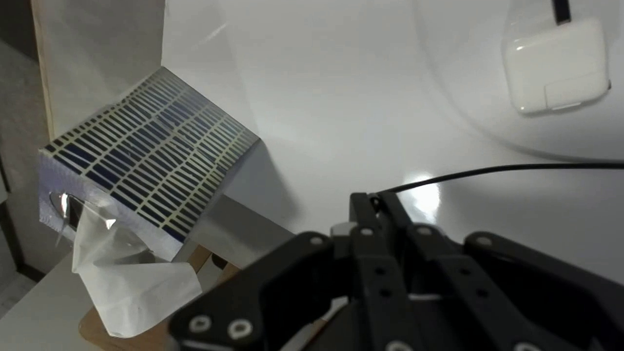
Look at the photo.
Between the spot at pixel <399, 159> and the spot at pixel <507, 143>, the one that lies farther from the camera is the spot at pixel <399, 159>.
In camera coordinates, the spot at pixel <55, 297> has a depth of 25.4 inches.
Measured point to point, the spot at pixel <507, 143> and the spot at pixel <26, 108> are 101.7 inches apart.
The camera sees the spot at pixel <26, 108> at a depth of 81.6 inches.
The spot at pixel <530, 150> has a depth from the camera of 10.0 inches.
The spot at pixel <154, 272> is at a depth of 10.6 inches.
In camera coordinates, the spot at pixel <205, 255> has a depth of 21.3 inches.
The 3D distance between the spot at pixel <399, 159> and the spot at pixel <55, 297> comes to 26.7 inches.
